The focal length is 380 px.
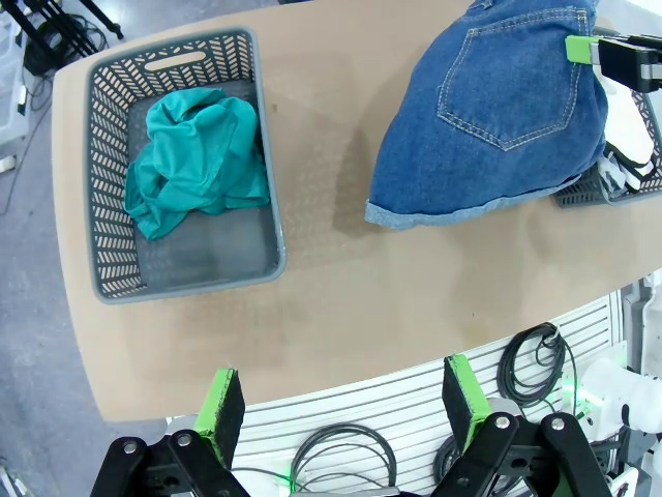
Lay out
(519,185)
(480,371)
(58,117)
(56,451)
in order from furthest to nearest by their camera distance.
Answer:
(56,451) > (480,371) > (58,117) > (519,185)

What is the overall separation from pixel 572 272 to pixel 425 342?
0.295 metres

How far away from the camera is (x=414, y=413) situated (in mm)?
658

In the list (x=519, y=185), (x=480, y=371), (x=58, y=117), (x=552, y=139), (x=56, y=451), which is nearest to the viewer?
(x=552, y=139)

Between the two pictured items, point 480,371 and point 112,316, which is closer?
point 112,316

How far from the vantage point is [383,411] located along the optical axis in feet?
2.138

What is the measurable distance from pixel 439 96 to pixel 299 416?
56.9 centimetres

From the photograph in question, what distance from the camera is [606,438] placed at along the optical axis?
0.623m

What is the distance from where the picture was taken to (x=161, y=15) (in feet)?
4.331

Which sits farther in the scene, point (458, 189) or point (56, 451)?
point (56, 451)

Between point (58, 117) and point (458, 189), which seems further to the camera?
point (58, 117)

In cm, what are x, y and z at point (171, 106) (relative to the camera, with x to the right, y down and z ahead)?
(-17.1, -15.6, 35.8)

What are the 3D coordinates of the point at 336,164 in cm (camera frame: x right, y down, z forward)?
(1.0, -12.0, 51.2)

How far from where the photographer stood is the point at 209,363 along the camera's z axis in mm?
486

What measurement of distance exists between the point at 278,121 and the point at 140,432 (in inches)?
54.92

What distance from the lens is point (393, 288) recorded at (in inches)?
20.24

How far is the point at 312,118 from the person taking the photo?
0.510 meters

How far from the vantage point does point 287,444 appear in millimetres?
628

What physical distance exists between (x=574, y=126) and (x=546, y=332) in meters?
0.559

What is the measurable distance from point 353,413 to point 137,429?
1.129 meters

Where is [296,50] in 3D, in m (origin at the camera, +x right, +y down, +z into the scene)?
(-0.051, -0.304, 0.511)

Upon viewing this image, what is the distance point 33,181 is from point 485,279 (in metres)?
1.728

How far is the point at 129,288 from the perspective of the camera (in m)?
0.429
